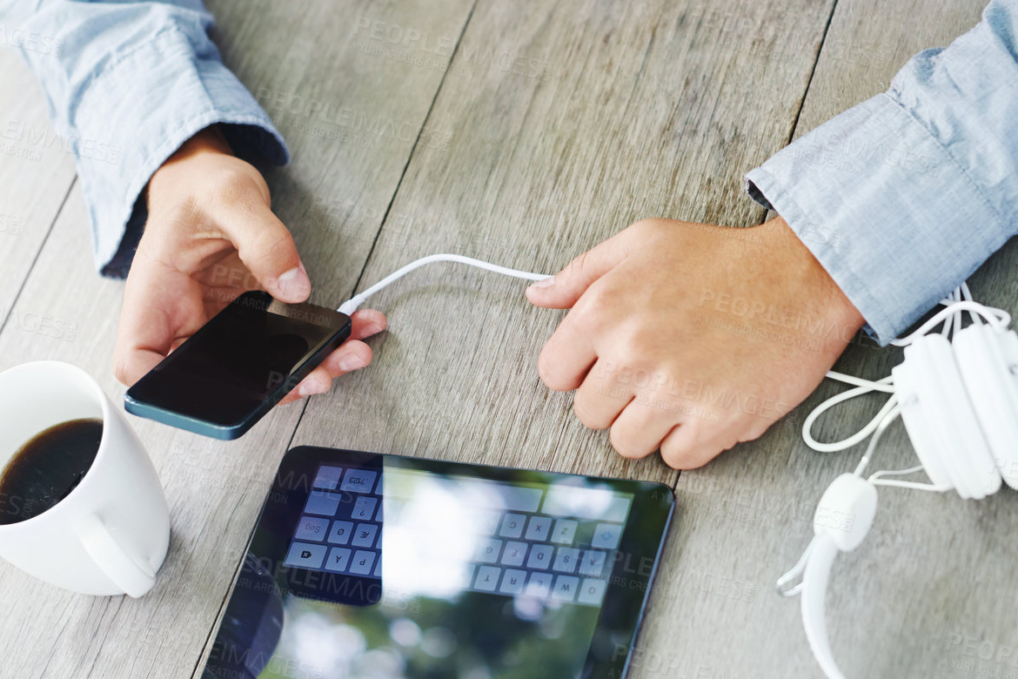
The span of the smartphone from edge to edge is 5 cm.
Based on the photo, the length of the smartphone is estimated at 11 cm.
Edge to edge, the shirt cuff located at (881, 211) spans 8 cm.
